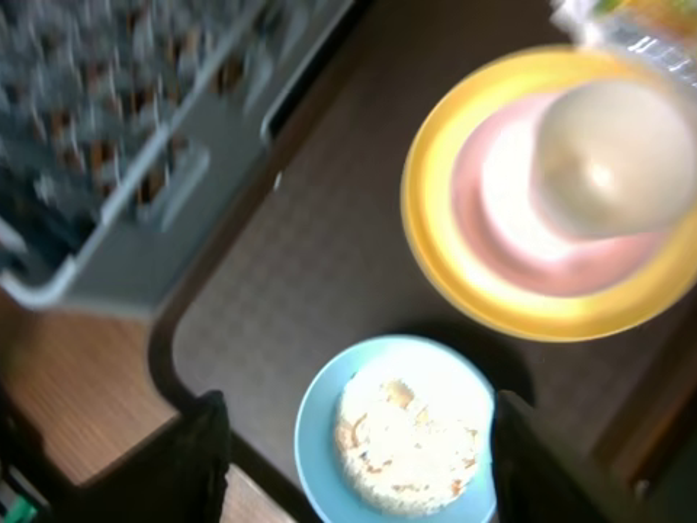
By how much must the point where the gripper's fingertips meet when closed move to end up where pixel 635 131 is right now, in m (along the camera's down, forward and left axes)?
(-0.095, 0.122, -0.134)

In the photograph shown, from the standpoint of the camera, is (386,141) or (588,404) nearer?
(588,404)

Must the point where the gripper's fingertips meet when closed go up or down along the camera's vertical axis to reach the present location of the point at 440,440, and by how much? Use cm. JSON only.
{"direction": "down", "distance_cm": 7.6}

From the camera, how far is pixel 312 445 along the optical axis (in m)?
0.286

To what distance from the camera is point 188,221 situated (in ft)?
1.065

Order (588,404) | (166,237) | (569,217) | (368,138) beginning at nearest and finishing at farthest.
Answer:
(569,217) < (588,404) < (166,237) < (368,138)

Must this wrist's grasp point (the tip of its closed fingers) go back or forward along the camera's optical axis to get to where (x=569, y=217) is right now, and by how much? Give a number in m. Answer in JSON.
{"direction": "forward", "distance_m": 0.122}

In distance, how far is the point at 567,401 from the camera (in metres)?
0.285

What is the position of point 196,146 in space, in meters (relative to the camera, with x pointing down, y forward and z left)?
(-0.071, 0.288, 0.092)

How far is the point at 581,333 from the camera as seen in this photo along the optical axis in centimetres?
26.5

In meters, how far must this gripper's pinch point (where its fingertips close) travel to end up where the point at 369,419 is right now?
0.214

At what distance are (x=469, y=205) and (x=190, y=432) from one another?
24.9 cm

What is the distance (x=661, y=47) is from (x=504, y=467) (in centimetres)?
30.9

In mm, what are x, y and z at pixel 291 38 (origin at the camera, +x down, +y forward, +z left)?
(-145, 305, 37)

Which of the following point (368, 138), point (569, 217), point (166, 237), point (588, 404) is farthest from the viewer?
point (368, 138)

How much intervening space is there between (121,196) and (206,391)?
152 mm

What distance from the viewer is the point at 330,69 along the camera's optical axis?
0.344 metres

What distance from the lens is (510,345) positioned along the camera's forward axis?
0.297 metres

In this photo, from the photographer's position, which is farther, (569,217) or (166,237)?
(166,237)

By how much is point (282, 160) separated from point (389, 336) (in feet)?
0.493

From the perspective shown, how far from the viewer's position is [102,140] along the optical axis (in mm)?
380

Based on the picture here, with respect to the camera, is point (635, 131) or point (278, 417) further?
point (278, 417)

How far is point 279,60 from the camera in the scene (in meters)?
0.307

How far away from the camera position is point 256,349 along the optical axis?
33.6cm

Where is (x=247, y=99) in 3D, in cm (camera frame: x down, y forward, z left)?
(-10.3, 30.0, 6.4)

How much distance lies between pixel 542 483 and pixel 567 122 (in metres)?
0.198

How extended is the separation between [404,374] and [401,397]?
0.049 feet
